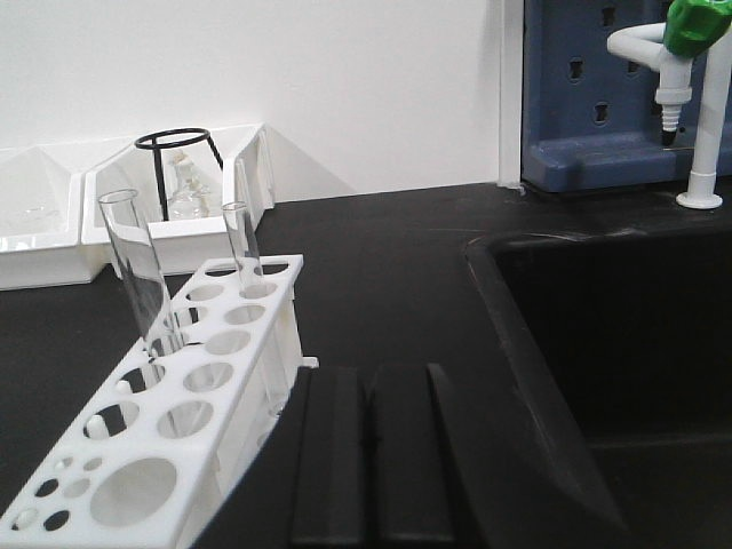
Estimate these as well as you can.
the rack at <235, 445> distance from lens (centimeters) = 26.2
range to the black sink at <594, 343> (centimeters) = 62.7
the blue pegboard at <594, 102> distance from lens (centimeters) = 70.8
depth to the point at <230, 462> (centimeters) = 25.2
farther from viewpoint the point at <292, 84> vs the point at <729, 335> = point at <292, 84>
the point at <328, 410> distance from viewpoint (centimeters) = 9.7
